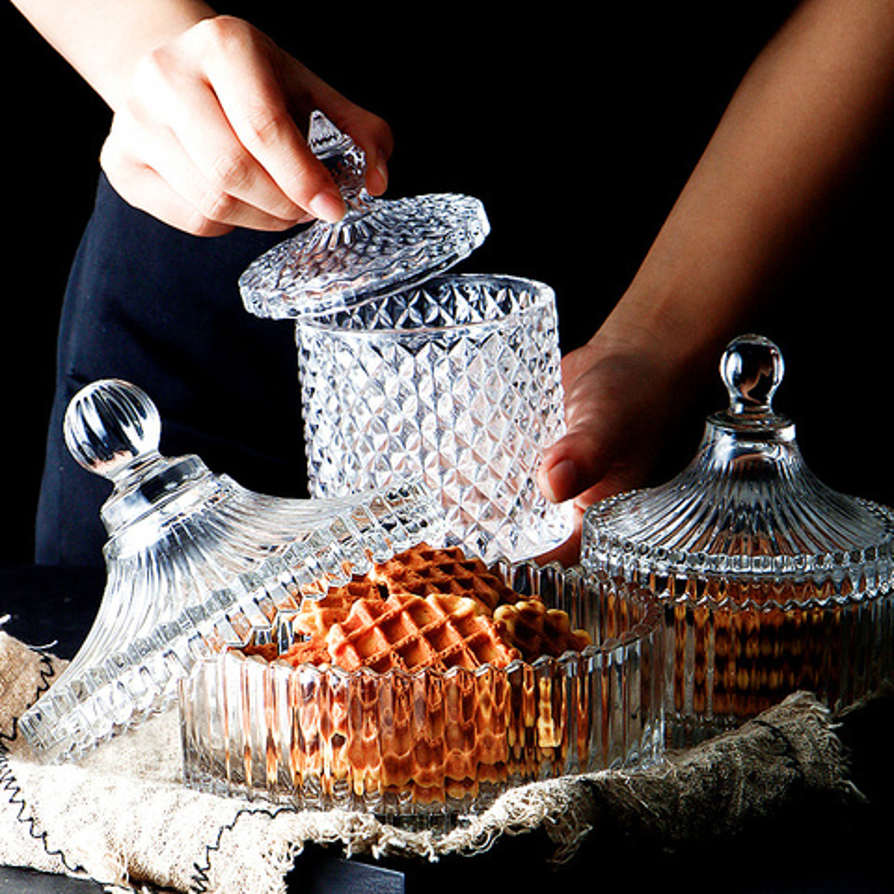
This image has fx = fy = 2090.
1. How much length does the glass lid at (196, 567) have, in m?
0.137 meters
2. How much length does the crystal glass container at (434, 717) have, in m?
0.139 meters
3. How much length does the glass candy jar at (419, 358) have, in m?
0.167 meters
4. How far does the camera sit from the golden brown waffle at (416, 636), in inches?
24.2 inches
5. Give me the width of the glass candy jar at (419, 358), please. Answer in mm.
95 millimeters
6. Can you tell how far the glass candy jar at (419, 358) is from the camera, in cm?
69.9 centimeters
